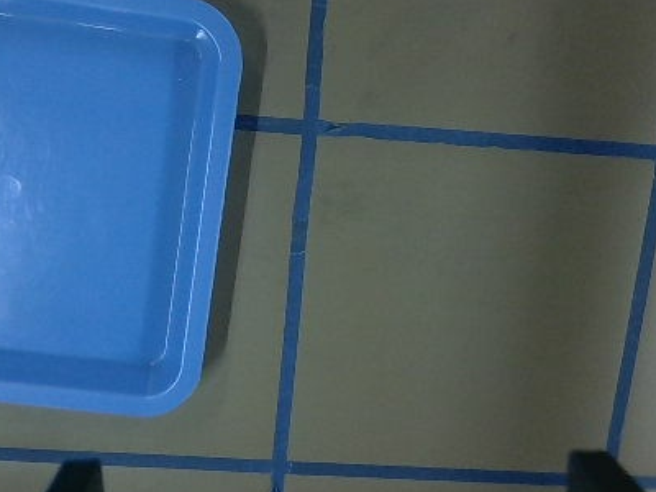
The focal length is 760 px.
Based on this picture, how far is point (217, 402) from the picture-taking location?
1.731 feet

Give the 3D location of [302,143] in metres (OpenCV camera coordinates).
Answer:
(-0.016, -0.066, 0.490)

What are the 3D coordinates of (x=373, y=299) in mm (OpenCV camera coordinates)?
(30, 36, 522)

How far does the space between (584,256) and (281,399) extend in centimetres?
22.8

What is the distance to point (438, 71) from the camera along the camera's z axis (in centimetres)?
48.8

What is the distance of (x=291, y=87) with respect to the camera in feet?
1.575

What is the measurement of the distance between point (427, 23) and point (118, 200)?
22.7 cm

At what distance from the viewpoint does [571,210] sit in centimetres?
52.2

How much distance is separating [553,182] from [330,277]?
16.1 cm

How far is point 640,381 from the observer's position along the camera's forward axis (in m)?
0.559

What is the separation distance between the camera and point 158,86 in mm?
468

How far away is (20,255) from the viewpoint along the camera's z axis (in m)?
0.486

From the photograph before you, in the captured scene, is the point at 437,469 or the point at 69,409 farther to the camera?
the point at 437,469

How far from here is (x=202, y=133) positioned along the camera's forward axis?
0.465 m

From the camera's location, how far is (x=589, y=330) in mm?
545

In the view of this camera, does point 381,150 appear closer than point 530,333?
Yes

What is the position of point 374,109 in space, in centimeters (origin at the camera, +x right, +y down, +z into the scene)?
(3.0, -8.8, 49.0)

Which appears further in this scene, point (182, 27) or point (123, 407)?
point (123, 407)

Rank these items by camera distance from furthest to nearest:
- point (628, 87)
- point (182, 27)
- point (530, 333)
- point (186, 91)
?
point (530, 333)
point (628, 87)
point (186, 91)
point (182, 27)

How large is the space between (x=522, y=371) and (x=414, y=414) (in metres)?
0.081

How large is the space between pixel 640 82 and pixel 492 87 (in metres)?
0.097

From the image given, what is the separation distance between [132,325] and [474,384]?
0.239m

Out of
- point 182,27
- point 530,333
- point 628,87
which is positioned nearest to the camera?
point 182,27
